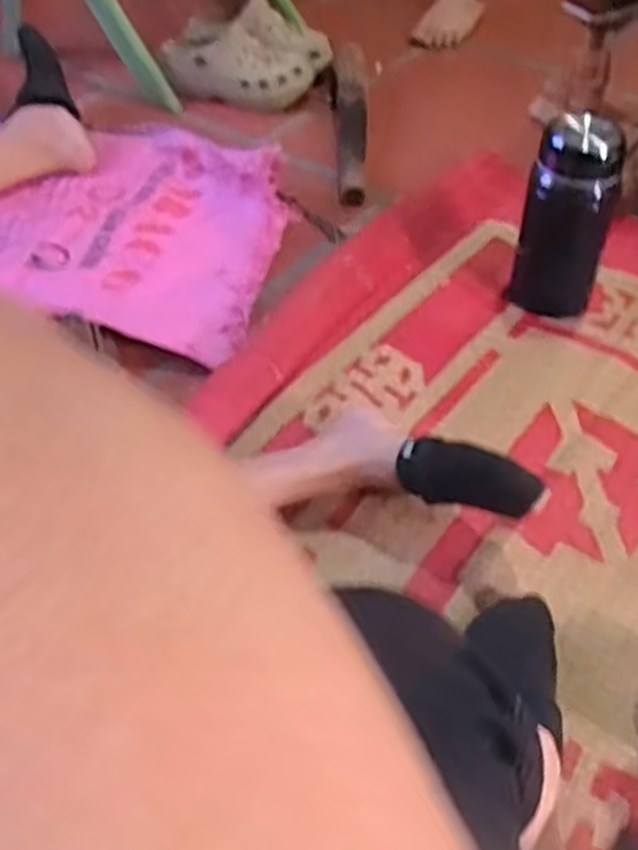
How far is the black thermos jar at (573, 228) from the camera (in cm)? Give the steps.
Edges: (592, 111), (541, 316)
Actual size ≈ 23.3 cm
Apparent size = √((592 − 541)² + (316 − 111)²) = 211 px
Focal length ≈ 850 px
Depth = focal length × actual size / apparent size = 850 × 23.3 / 211 = 93.9 cm
